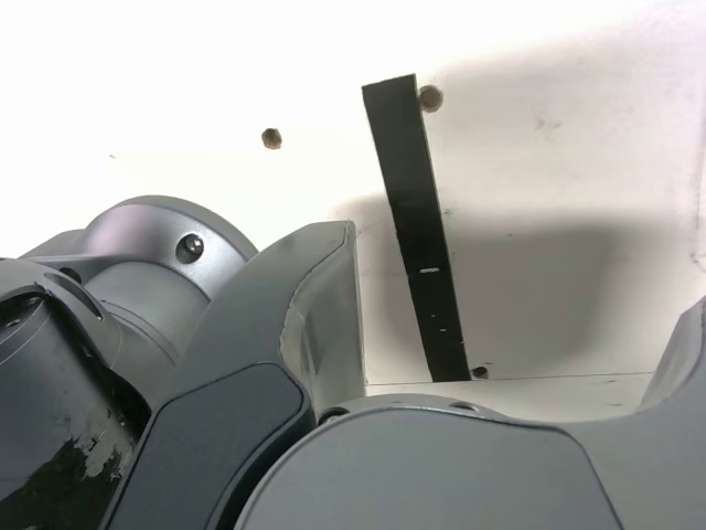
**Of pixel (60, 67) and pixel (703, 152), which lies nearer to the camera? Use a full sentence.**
Of pixel (703, 152) and pixel (60, 67), the one nearer the lens is pixel (703, 152).

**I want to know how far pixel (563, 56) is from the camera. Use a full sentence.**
The distance between the lens and pixel (563, 56) is 141 millimetres.

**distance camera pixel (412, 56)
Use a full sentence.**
The depth at pixel (412, 56) is 150 millimetres.

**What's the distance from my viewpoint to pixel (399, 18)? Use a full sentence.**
Pixel (399, 18) is at a depth of 144 millimetres.

